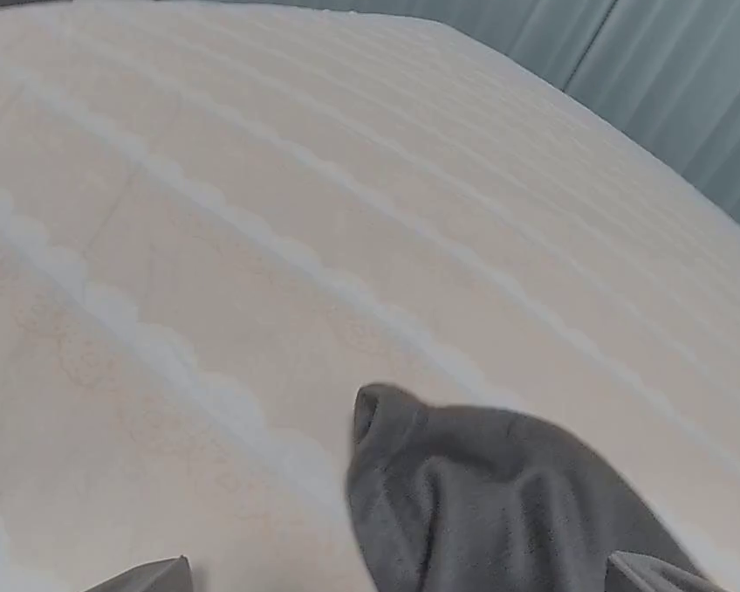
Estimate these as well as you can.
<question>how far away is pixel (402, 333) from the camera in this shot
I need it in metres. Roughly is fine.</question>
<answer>0.19 m.</answer>
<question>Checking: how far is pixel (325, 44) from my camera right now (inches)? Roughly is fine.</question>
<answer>19 in.</answer>
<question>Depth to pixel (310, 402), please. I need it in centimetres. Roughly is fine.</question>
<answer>15 cm.</answer>
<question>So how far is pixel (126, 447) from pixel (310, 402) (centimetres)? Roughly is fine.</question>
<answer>6 cm.</answer>
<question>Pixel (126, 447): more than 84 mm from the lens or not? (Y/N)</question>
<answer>Y.</answer>
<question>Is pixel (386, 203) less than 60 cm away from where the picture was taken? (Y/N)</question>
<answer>Y.</answer>
